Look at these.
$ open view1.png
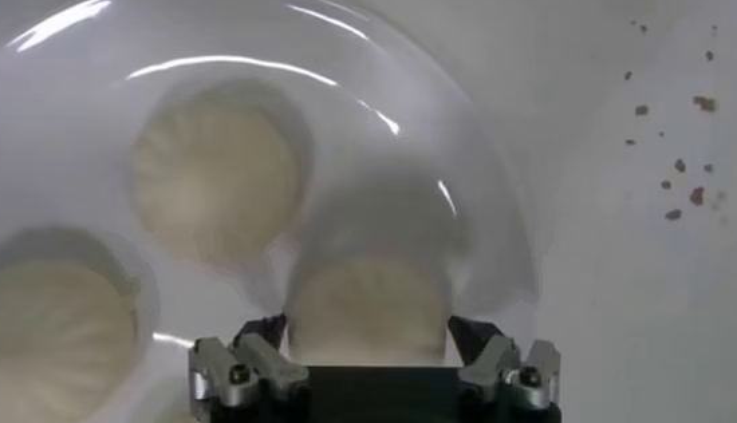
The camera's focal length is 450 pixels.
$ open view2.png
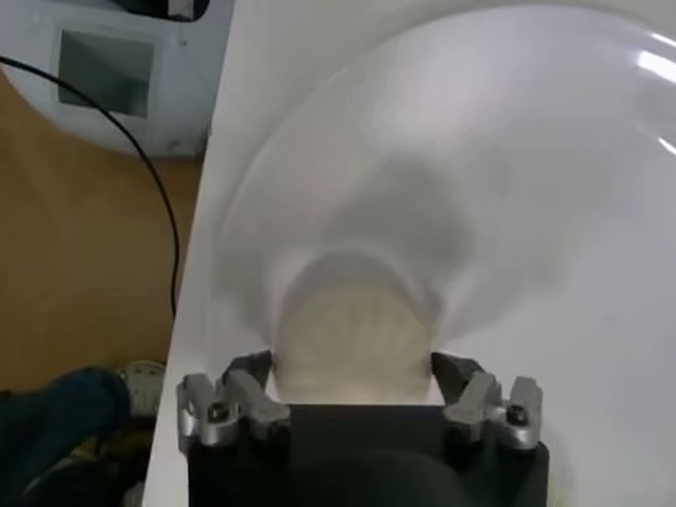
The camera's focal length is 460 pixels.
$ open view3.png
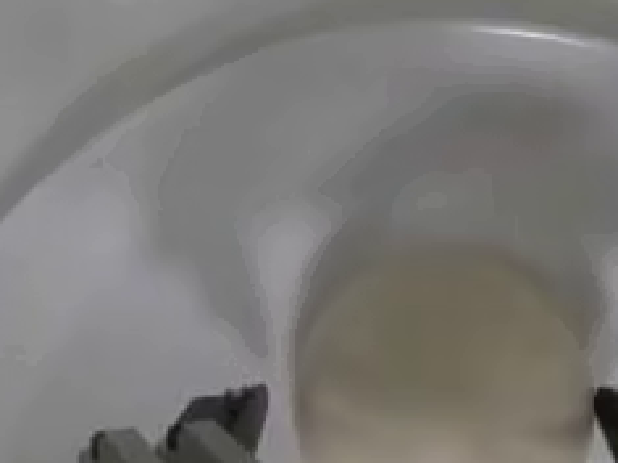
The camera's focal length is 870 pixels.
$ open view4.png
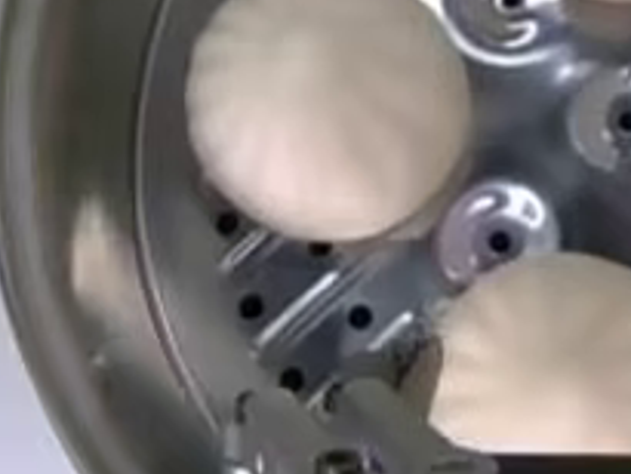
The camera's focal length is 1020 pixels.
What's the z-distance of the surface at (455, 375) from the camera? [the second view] 0.201 metres
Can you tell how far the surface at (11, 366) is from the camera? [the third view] 0.244 metres
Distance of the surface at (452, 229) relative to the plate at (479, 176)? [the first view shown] 0.031 metres
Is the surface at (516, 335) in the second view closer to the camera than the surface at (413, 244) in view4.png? yes
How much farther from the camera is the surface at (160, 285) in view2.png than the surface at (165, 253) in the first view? 0.830 metres
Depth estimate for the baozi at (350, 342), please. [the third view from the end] 0.229 metres
